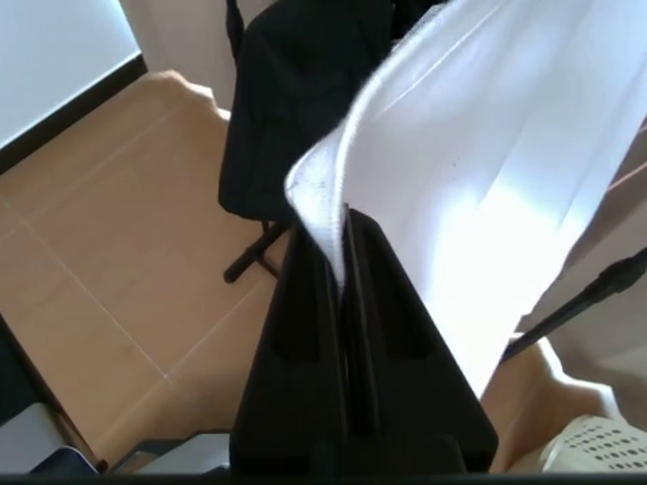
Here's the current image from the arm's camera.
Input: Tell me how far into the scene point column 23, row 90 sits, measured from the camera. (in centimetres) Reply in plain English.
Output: The distance from the camera to point column 23, row 90 is 149.6 centimetres.
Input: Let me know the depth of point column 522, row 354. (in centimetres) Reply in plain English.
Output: Point column 522, row 354 lies at roughly 133.8 centimetres from the camera.
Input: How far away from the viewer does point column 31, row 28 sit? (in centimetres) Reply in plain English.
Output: Looking through the camera, point column 31, row 28 is about 139.4 centimetres away.
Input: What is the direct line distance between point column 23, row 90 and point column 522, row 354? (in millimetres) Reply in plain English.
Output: Taking depth into account, point column 23, row 90 and point column 522, row 354 are 1906 millimetres apart.
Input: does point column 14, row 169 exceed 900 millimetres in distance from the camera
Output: Yes.
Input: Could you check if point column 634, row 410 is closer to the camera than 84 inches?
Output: Yes.
